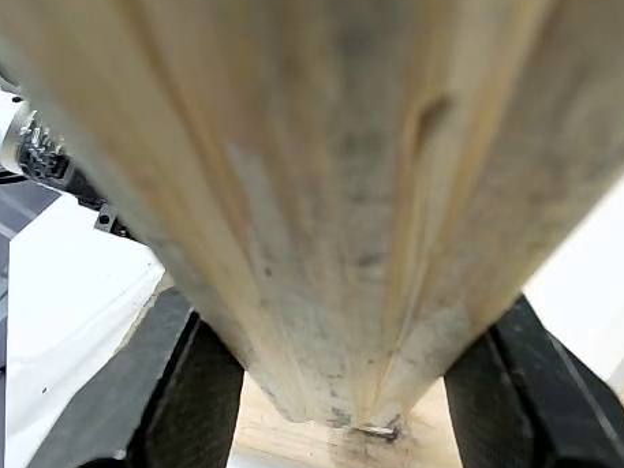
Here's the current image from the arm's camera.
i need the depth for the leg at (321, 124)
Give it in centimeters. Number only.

4.1

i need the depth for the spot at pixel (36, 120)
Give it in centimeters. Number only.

28.3

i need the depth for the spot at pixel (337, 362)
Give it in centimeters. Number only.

7.1

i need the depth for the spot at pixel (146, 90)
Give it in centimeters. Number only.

4.0

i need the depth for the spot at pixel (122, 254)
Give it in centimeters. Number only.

44.1

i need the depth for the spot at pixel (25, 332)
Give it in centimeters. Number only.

45.4

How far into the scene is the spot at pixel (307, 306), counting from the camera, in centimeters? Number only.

5.9

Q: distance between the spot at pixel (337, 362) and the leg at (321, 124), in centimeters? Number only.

4.5

